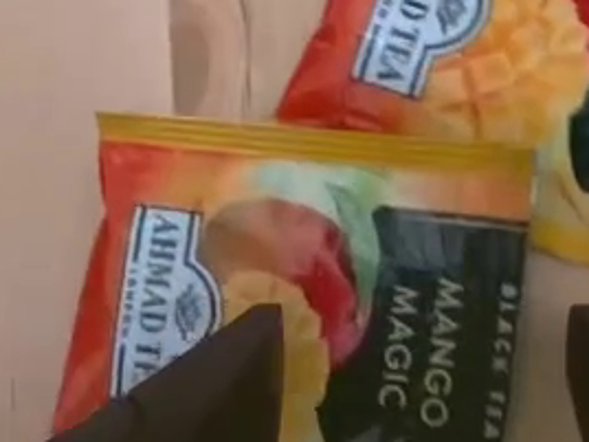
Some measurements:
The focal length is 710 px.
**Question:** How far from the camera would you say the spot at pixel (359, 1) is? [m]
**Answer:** 0.122m.

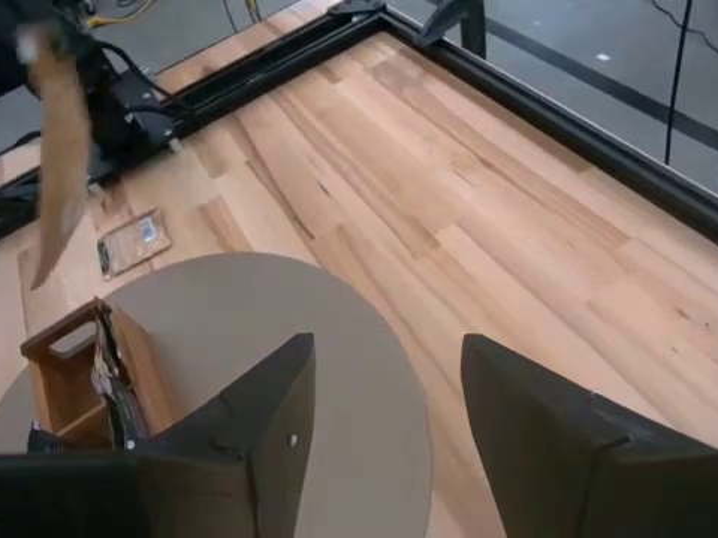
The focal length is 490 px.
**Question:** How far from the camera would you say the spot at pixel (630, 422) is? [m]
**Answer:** 0.067m.

